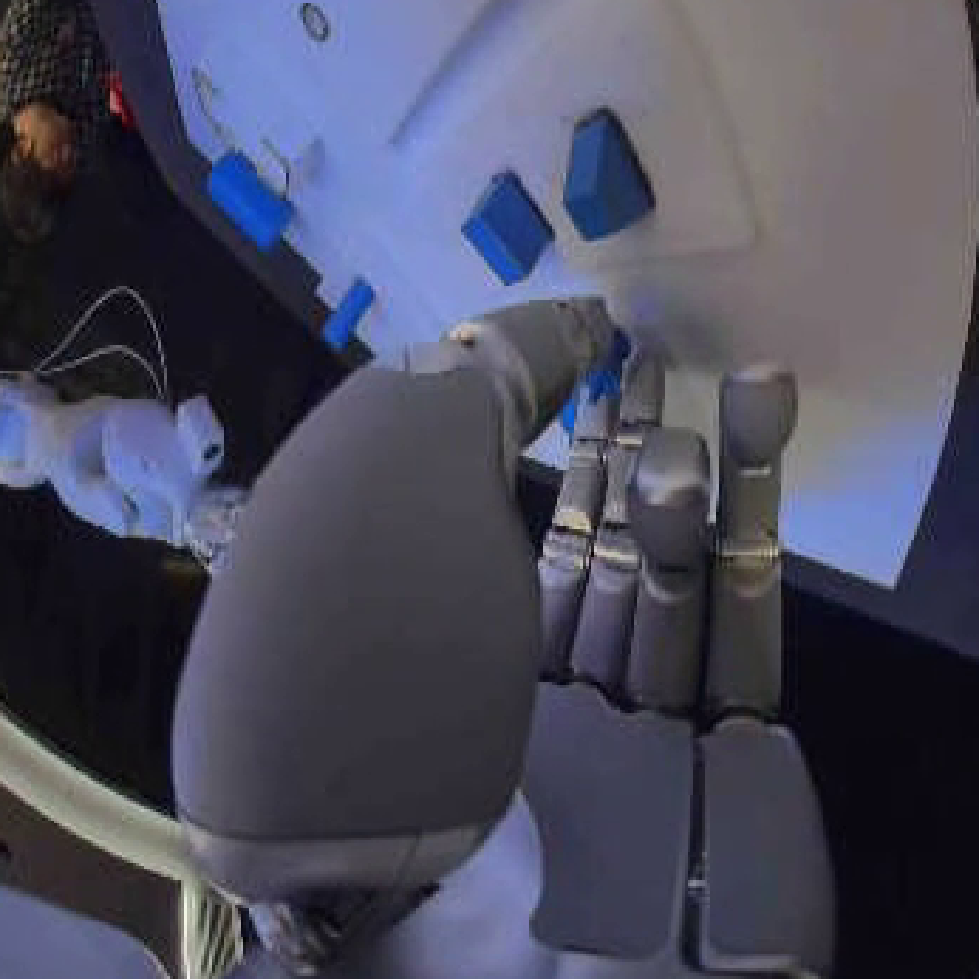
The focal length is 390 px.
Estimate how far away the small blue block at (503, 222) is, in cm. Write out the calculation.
True span: about 2.1 cm
Endpoints: (482, 195), (535, 262)
Apparent span = sqrt((535 - 482)^2 + (262 - 195)^2) = 85 px
Depth = focal length * true span / apparent span = 390 * 2.1 / 85 = 9.6 cm
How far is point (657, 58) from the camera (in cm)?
5.5
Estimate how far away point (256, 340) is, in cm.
61.8
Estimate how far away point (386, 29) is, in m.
0.079
